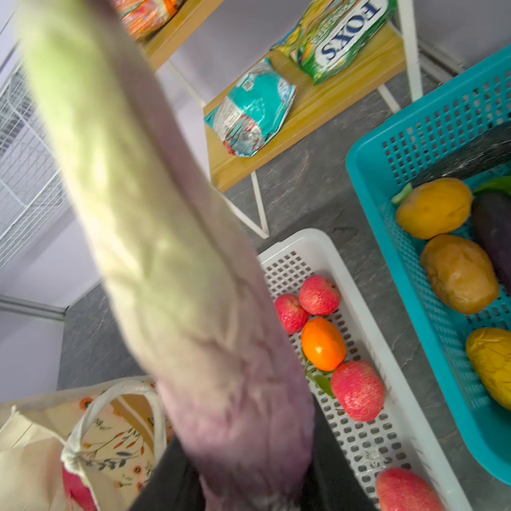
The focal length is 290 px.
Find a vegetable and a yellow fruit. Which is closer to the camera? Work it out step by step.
Vegetable: at (506, 233), depth ≈ 30.4 cm
Yellow fruit: at (434, 210), depth ≈ 34.1 cm
Compare the depths: 30.4 < 34.1
Closer: vegetable
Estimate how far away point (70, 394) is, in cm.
45.6
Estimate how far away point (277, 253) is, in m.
0.394
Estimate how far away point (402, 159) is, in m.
0.390
